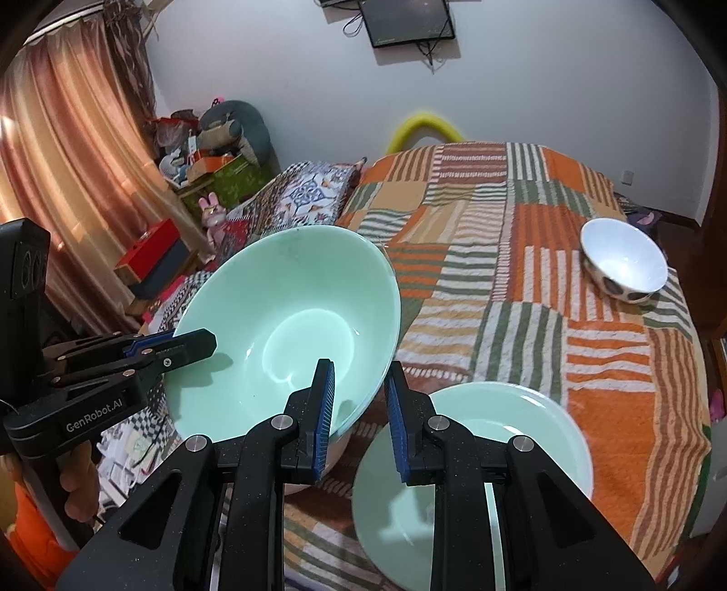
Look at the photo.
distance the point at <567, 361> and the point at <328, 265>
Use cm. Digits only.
25.6

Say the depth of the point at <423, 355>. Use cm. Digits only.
28.6

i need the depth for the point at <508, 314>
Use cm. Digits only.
26.9

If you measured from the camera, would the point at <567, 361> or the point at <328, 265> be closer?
point at <328, 265>

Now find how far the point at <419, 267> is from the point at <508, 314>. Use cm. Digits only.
15.6

